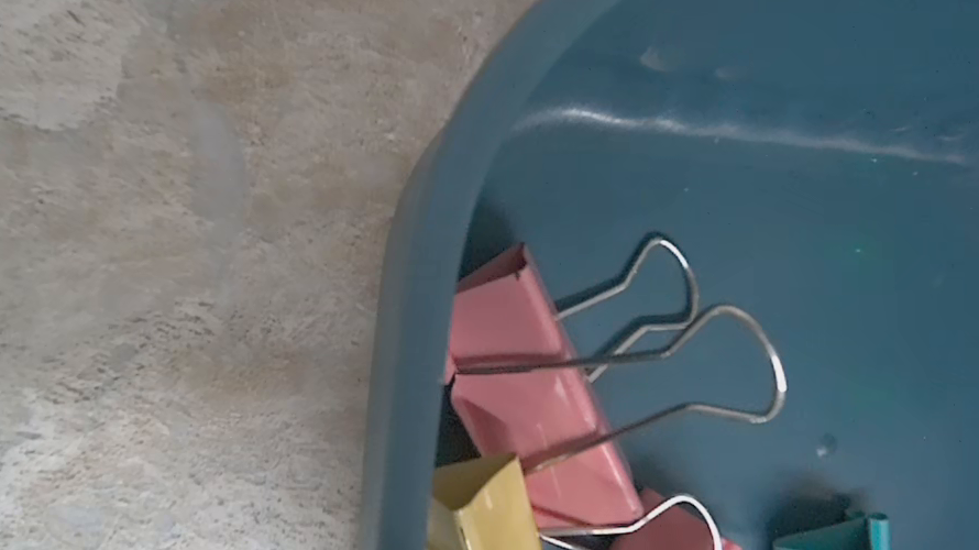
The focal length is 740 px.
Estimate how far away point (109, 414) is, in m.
0.134
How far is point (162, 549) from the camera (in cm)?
13.8
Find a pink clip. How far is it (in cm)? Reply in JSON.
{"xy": [536, 413], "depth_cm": 14.2}
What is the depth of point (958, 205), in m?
0.171
